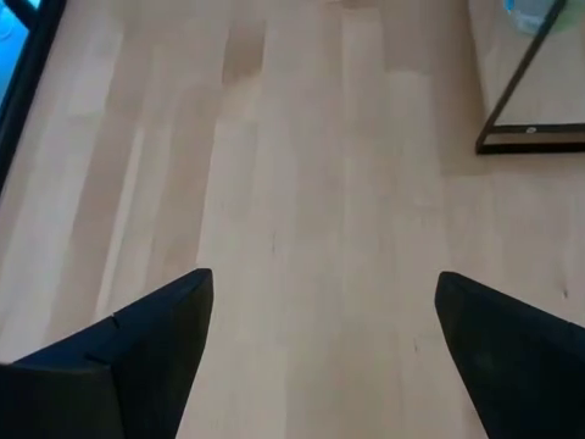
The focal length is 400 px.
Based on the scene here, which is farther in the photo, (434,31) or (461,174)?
(434,31)

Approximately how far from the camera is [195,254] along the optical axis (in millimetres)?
387

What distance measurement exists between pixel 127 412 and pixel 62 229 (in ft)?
1.369

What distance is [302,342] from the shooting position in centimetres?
33.8

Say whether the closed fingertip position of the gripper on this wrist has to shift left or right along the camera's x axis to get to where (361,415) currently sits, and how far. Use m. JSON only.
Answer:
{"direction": "right", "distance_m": 0.045}

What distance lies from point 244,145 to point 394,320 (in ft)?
0.786

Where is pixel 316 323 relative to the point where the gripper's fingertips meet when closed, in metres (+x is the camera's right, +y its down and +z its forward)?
(0.011, 0.071, 0.234)

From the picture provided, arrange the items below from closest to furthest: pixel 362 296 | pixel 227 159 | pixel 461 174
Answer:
pixel 362 296 < pixel 461 174 < pixel 227 159

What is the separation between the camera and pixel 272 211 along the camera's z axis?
1.302 ft

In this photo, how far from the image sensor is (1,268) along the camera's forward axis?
1.338 ft

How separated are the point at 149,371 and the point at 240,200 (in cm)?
34.0

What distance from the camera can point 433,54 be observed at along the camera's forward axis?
1.503 ft

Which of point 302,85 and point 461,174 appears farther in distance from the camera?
point 302,85

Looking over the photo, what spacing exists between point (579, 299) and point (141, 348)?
1.221 feet

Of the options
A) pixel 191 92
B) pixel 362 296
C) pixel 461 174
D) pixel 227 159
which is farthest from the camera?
pixel 191 92

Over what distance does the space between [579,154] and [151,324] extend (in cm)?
44.2

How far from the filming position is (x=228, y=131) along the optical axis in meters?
0.448

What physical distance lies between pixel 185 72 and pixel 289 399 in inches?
15.66

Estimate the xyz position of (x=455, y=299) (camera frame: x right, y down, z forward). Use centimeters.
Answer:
(3.9, 1.9, 9.5)

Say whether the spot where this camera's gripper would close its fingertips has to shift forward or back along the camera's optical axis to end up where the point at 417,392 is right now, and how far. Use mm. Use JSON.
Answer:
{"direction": "forward", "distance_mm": 202}

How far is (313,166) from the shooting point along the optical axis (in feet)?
1.357

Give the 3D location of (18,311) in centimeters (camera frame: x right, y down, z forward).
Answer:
(-27.1, 9.1, 38.4)

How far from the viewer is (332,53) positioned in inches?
18.86

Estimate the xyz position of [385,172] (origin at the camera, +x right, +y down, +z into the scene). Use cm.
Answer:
(9.4, -4.7, 40.0)

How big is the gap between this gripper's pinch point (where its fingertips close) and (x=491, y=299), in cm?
4.2

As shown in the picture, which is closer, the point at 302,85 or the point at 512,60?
the point at 512,60

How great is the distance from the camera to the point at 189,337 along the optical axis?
9.0cm
